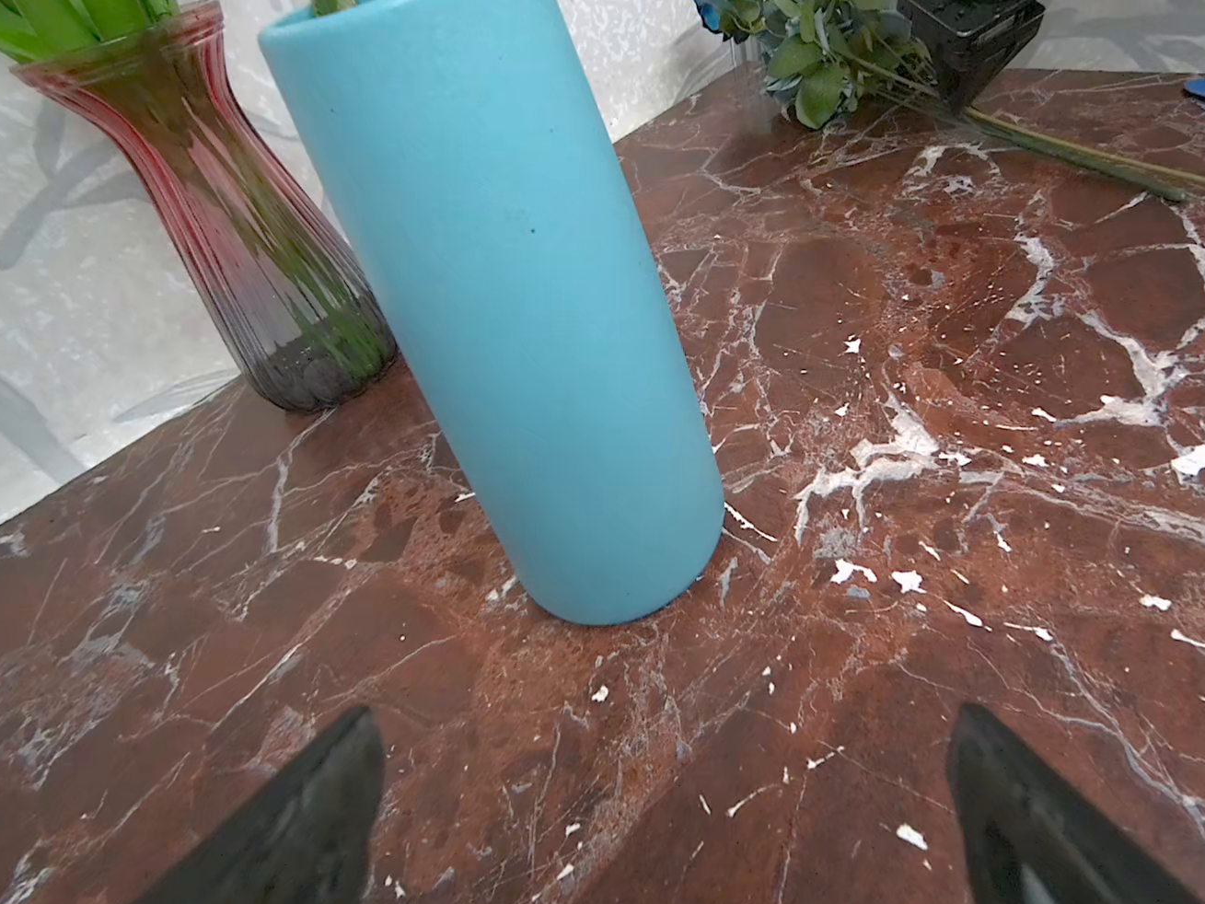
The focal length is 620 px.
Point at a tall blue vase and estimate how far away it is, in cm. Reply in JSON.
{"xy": [431, 85], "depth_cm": 14.2}
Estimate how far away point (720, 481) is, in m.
0.277
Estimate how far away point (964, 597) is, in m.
0.237
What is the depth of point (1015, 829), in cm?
7.6
